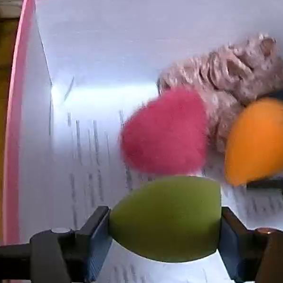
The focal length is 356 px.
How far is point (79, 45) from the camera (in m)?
0.239
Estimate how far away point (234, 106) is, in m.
0.249
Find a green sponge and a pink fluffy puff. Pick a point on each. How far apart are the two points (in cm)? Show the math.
Green sponge: at (166, 219), depth ≈ 13.8 cm
Pink fluffy puff: at (165, 135), depth ≈ 23.2 cm
Offset across the image ≈ 3.2 cm
Depth offset = 23.2 − 13.8 = 9.4 cm
Distance = √(offset across the image² + depth offset²) = √(3.2² + 9.4²) = 9.9 cm
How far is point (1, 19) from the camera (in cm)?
121.7
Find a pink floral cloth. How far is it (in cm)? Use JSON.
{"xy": [227, 72], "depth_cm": 24.1}
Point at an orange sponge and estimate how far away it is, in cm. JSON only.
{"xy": [264, 137], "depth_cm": 17.7}
